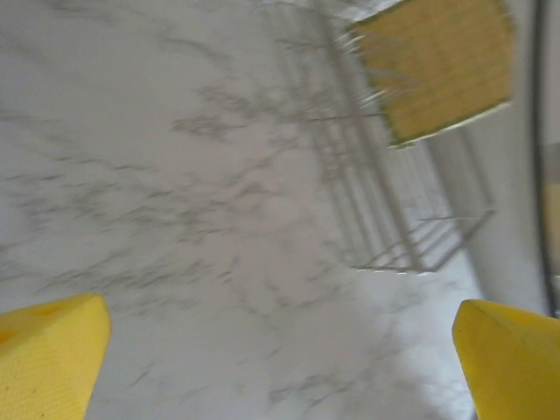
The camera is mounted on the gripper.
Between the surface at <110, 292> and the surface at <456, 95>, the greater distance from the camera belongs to the surface at <456, 95>.
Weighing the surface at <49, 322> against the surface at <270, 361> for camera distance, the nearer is the surface at <49, 322>.
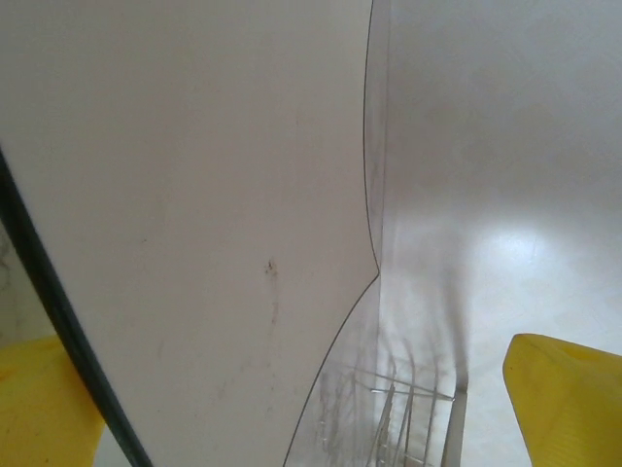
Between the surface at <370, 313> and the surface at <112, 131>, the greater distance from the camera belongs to the surface at <370, 313>.
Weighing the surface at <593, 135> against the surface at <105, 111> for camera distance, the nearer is the surface at <105, 111>.
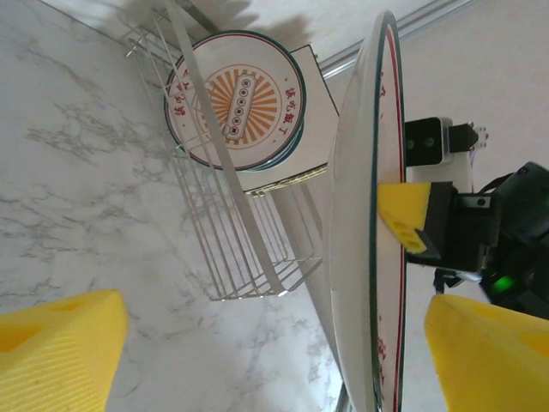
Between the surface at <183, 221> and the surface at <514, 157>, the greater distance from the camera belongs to the surface at <514, 157>.
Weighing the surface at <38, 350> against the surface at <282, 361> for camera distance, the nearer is the surface at <38, 350>.
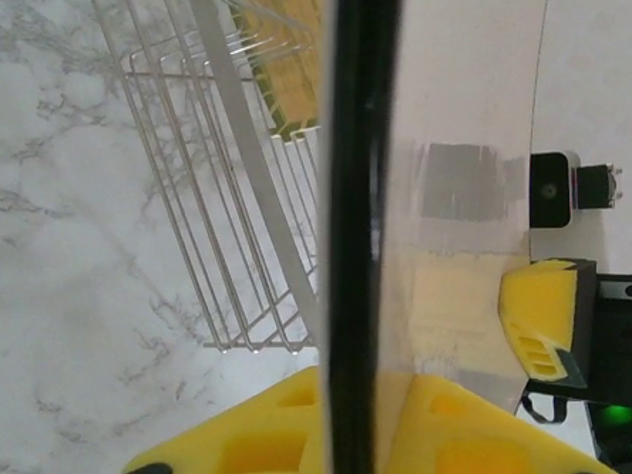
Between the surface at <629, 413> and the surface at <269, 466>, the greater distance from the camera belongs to the surface at <629, 413>.
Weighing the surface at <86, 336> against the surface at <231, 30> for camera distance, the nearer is the surface at <86, 336>.
